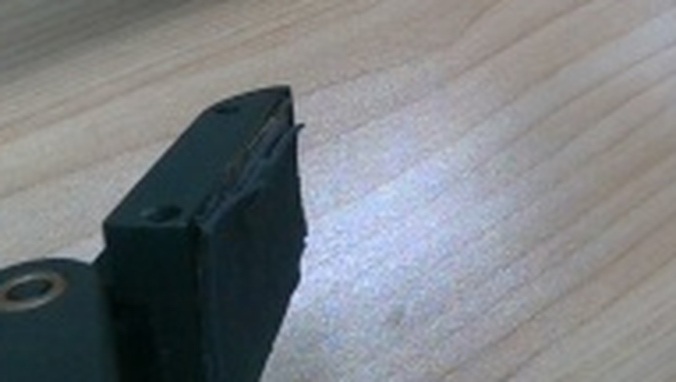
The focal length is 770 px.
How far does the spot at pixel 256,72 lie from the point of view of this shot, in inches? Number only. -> 6.5
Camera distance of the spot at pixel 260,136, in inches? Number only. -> 3.7
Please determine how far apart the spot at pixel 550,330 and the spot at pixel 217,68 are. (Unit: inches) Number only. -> 3.4
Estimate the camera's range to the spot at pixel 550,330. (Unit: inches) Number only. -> 5.7
